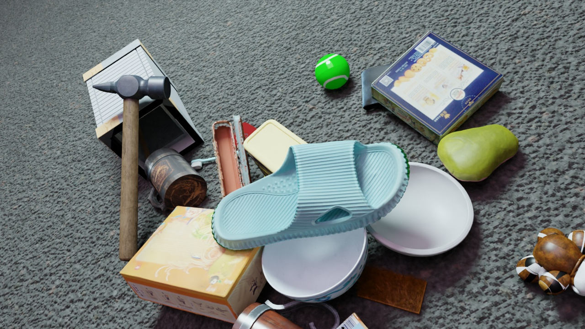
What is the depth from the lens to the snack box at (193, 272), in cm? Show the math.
Edge pixels: (157, 228), (254, 302)
True size parallel to the image plane ≈ 18.1 cm
Size in the image = sqrt((254 - 157)^2 + (302 - 228)^2) = 122 px
Focal length ≈ 420 px
Distance from the camera = focal length * true size / size in the image = 420 * 18.1 / 122 = 62.3 cm
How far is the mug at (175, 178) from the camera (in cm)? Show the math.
Edge pixels: (149, 155), (197, 206)
True size parallel to the image plane ≈ 12.9 cm
Size in the image = sqrt((197 - 149)^2 + (206 - 155)^2) = 70 px
Distance from the camera = focal length * true size / size in the image = 420 * 12.9 / 70 = 77.4 cm
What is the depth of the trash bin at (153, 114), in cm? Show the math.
Edge pixels: (118, 50), (186, 154)
True size parallel to the image plane ≈ 26.1 cm
Size in the image = sqrt((186 - 118)^2 + (154 - 50)^2) = 124 px
Distance from the camera = focal length * true size / size in the image = 420 * 26.1 / 124 = 88.4 cm
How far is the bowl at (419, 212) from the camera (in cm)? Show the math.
Edge pixels: (449, 174), (398, 252)
True size parallel to the image plane ≈ 12.8 cm
Size in the image = sqrt((449 - 398)^2 + (252 - 174)^2) = 93 px
Distance from the camera = focal length * true size / size in the image = 420 * 12.8 / 93 = 57.8 cm
